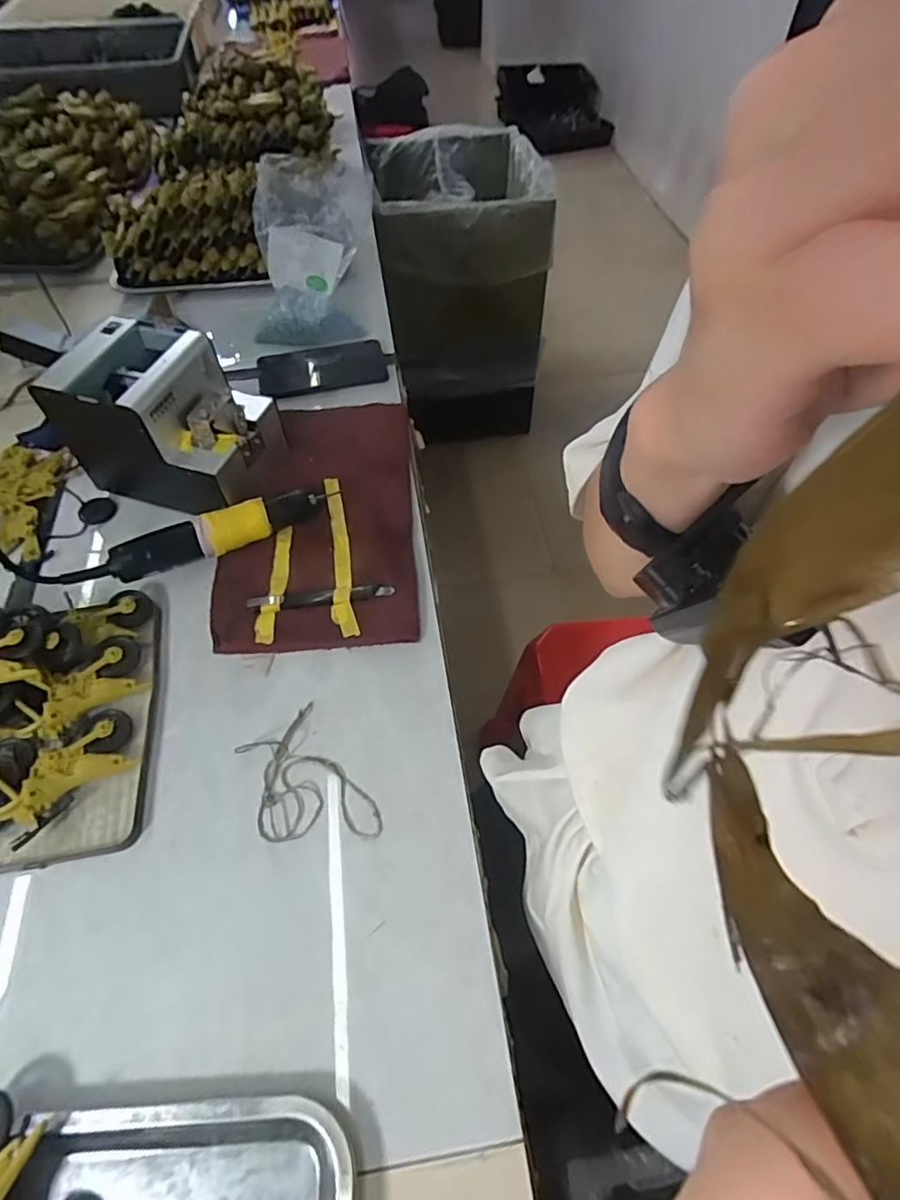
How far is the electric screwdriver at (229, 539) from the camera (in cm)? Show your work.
Edge pixels: (109, 570), (325, 498)
Actual size across the line of sight ≈ 23.3 cm
Size in the image = √((325 - 109)² + (570 - 498)²) = 228 px
Focal length ≈ 600 px
Distance from the camera = focal length · actual size / size in the image = 600 · 23.3 / 228 = 61.3 cm
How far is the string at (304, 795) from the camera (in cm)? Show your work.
Edge pixels: (299, 709), (378, 837)
Actual size across the line of sight ≈ 12.4 cm
Size in the image = √((378 - 299)² + (837 - 709)²) = 150 px
Distance from the camera = focal length · actual size / size in the image = 600 · 12.4 / 150 = 49.6 cm
